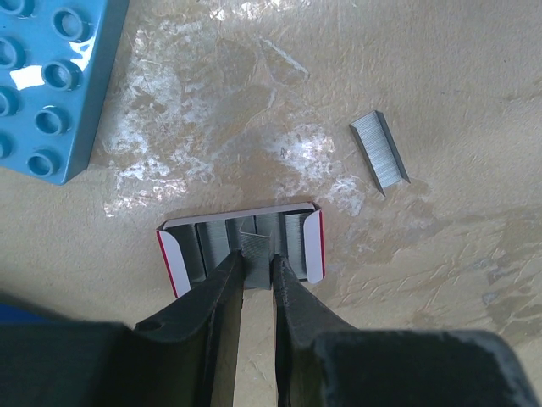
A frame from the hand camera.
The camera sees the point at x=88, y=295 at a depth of 16.5 cm.
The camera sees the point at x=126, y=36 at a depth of 12.0 cm.
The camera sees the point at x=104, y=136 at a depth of 13.4 cm.
